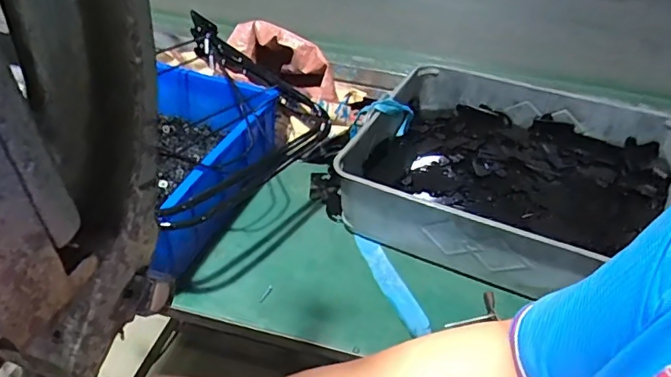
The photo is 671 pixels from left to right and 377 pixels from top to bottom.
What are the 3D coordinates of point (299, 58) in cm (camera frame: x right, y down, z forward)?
(-6.7, -24.3, 100.9)

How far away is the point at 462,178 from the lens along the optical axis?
91.6 centimetres

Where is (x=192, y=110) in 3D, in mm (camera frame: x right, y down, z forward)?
(-268, -146, 1013)

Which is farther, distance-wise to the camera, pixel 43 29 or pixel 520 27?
pixel 520 27

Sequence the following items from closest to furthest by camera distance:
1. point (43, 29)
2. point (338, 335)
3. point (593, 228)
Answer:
point (43, 29) → point (338, 335) → point (593, 228)

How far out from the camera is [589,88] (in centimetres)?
102.9

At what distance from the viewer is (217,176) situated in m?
0.79

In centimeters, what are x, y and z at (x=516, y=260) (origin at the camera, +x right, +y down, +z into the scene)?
(25.2, 10.0, 74.0)

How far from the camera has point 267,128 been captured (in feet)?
3.20

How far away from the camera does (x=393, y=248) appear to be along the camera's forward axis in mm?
856

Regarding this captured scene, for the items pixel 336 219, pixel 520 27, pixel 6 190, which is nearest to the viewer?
pixel 6 190

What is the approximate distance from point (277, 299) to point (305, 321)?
6.0 cm

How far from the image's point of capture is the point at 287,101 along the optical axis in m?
0.96

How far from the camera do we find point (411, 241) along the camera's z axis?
82.9cm

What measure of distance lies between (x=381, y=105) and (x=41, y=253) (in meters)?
0.74

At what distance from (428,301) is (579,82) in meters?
0.57

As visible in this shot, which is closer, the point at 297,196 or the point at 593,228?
the point at 593,228

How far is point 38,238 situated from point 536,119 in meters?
0.91

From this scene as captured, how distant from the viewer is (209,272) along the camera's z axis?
82.7 cm

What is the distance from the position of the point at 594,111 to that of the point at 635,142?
87 millimetres

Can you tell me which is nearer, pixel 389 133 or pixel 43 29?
pixel 43 29

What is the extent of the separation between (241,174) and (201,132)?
27.6 centimetres

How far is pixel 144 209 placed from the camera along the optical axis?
0.27 meters
